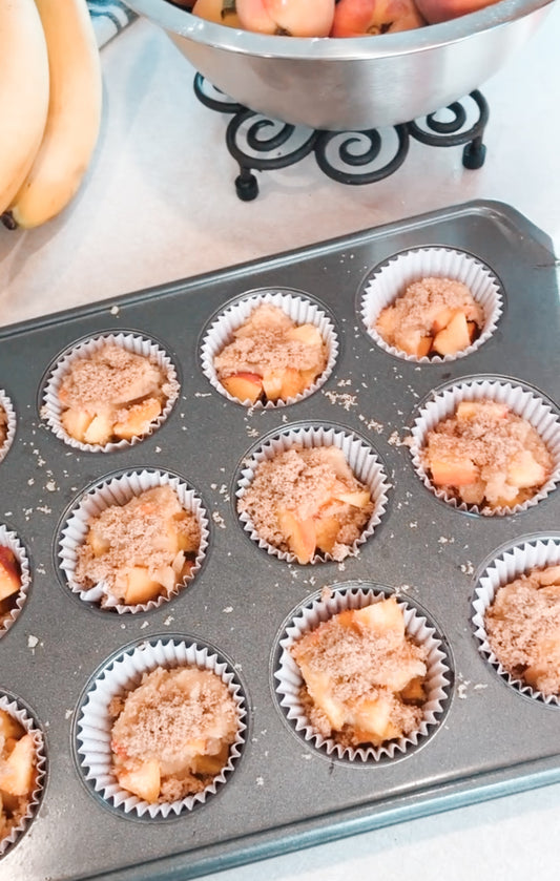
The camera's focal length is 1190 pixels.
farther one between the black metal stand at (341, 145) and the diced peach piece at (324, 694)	The black metal stand
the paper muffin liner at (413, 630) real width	69 millimeters
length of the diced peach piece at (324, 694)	31 millimeters
